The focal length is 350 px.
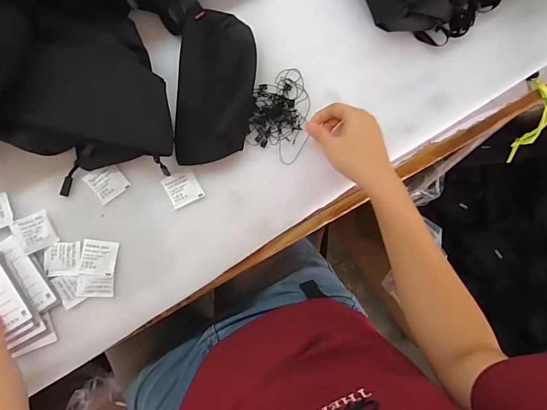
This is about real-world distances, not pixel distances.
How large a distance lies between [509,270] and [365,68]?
68.0 cm

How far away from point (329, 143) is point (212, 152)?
0.144m

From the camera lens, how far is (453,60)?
487mm

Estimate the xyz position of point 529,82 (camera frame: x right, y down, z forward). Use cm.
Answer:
(36.9, -17.6, 50.1)

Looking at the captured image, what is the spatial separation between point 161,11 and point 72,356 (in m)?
0.434

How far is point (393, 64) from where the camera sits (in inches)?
19.22

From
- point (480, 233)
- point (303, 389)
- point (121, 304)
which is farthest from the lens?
point (480, 233)

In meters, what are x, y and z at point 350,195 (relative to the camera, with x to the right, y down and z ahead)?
(0.102, -0.012, 0.464)

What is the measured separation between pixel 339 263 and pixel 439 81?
80.0 cm

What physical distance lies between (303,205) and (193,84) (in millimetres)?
205

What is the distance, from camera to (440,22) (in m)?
0.476

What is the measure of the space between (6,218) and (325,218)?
382 millimetres

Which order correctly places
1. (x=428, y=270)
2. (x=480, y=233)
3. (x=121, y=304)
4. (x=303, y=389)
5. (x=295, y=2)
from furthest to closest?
1. (x=480, y=233)
2. (x=295, y=2)
3. (x=121, y=304)
4. (x=428, y=270)
5. (x=303, y=389)

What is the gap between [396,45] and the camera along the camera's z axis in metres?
0.490

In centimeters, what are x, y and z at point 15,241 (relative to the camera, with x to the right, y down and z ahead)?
(-29.7, 4.2, 40.6)

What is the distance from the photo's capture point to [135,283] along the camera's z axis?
42.6 centimetres

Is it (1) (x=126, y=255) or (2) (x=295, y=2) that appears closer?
(1) (x=126, y=255)

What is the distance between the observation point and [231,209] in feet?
1.460

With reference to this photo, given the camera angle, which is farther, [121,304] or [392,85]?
[392,85]

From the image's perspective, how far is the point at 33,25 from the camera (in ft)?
1.186

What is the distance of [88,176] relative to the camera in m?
0.423

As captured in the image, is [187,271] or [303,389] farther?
[187,271]

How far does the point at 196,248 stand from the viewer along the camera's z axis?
1.410 ft
